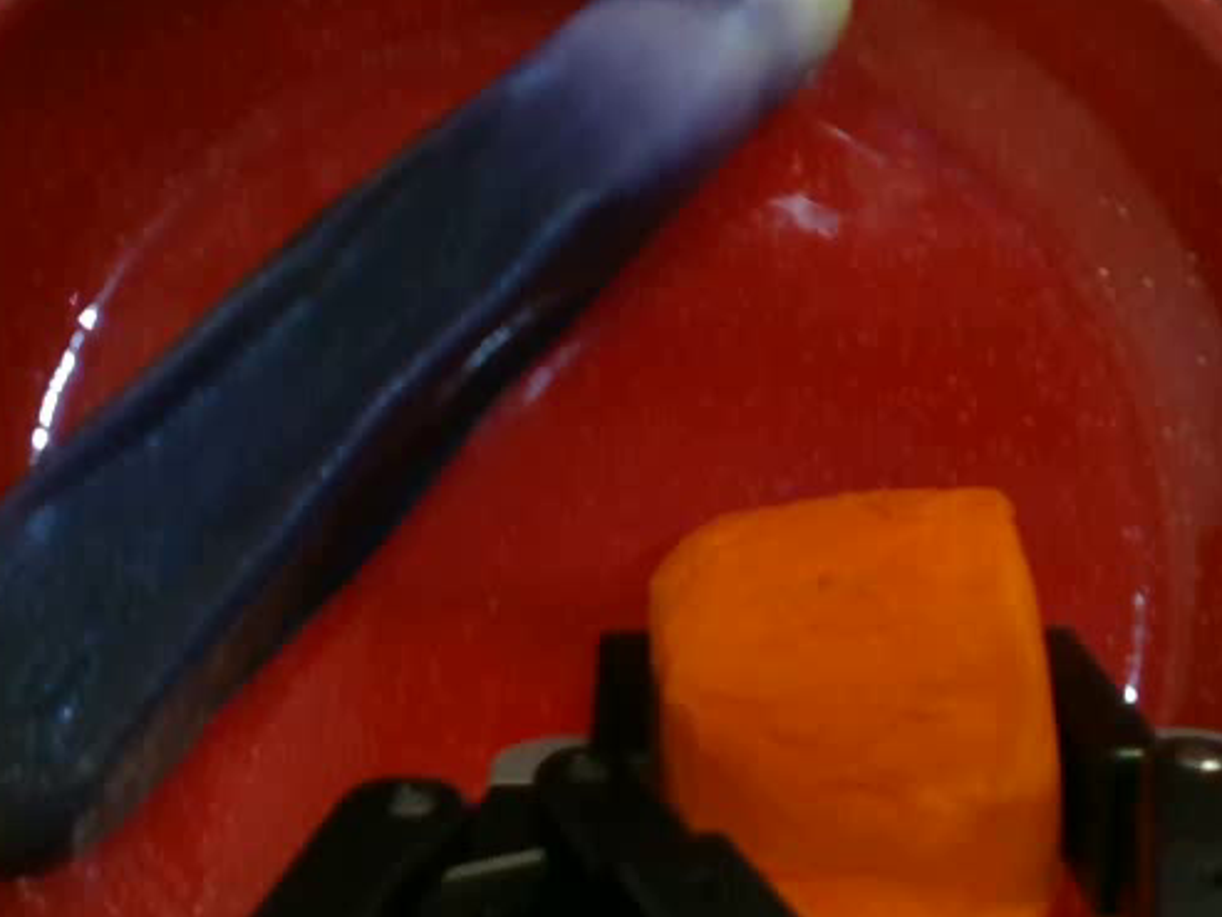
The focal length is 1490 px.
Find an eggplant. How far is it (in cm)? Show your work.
Position in the image: (365, 395)
Opposite edges: (295, 235), (482, 409)
Apparent size = √((482 − 295)² + (409 − 235)²) = 255 px
Physical size ≈ 3.7 cm
Distance = focal length × physical size ÷ apparent size = 1490 × 3.7 ÷ 255 = 21.6 cm
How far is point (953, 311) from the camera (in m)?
0.243
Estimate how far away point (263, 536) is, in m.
0.209
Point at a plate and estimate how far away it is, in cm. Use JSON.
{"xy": [1106, 296], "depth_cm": 23.8}
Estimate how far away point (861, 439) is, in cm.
24.1
